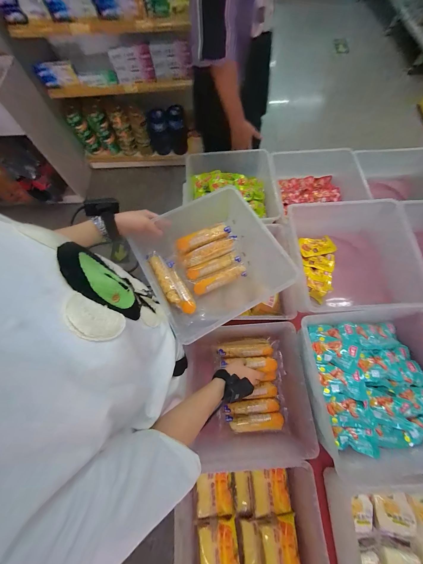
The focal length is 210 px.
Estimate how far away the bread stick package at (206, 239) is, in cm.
57.4
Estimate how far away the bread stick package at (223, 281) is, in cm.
57.0
